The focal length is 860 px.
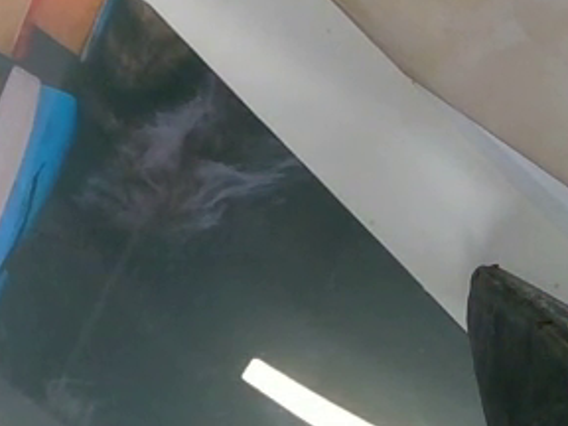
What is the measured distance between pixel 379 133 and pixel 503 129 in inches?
0.84

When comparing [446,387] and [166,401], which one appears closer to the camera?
[446,387]

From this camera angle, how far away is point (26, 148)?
17.8 centimetres

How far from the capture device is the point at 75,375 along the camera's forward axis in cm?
19.4

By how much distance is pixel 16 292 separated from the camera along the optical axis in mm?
192

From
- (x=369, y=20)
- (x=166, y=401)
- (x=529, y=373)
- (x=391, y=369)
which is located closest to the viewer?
(x=529, y=373)

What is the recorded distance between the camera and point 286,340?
0.173 m

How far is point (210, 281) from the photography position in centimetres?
17.4

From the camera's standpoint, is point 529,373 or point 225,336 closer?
point 529,373

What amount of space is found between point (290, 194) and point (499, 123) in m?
0.040

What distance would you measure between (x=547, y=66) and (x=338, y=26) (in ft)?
0.116

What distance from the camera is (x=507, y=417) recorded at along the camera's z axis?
134 mm

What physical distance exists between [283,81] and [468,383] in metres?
0.066

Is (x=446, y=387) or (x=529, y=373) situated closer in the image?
(x=529, y=373)

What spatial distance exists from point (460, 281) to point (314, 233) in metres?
0.028

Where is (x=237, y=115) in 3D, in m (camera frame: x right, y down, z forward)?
(-0.009, -0.018, 0.160)

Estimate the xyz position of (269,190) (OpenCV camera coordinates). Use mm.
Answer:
(-3, -4, 163)

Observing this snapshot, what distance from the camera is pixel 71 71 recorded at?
0.168m

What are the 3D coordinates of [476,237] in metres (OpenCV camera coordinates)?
(0.034, 0.004, 0.153)

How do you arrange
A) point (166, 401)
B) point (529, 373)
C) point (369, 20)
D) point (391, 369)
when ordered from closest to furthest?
1. point (529, 373)
2. point (369, 20)
3. point (391, 369)
4. point (166, 401)

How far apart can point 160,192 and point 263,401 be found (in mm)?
49

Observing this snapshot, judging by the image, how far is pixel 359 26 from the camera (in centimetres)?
14.7

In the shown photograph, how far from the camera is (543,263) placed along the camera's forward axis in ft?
0.495
